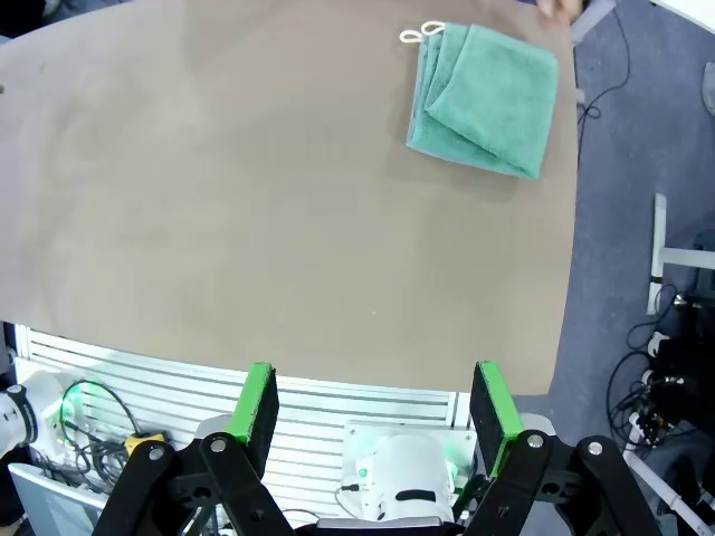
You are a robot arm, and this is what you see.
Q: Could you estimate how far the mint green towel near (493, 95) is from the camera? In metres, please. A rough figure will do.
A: 0.46 metres.
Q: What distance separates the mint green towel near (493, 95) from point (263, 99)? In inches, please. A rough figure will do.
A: 12 inches.
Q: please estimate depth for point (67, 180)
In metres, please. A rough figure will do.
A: 0.55 metres.
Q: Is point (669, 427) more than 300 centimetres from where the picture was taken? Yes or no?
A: No.
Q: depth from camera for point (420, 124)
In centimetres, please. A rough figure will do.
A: 49 centimetres.
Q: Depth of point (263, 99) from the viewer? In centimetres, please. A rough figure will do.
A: 52 centimetres.
